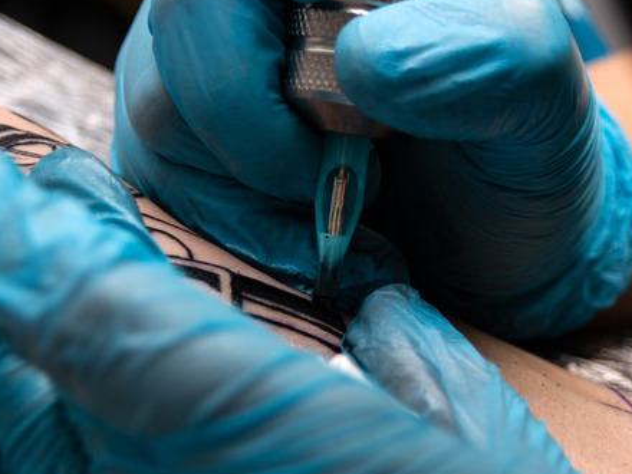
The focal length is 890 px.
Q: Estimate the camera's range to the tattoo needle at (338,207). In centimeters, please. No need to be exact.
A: The tattoo needle at (338,207) sits about 16cm away.
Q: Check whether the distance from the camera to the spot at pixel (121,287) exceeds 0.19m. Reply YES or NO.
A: NO
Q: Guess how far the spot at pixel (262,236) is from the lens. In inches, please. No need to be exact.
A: The spot at pixel (262,236) sits about 7in away.
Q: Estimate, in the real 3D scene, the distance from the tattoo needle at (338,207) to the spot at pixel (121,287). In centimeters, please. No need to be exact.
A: Close to 6cm.
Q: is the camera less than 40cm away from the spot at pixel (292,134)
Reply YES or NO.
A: YES
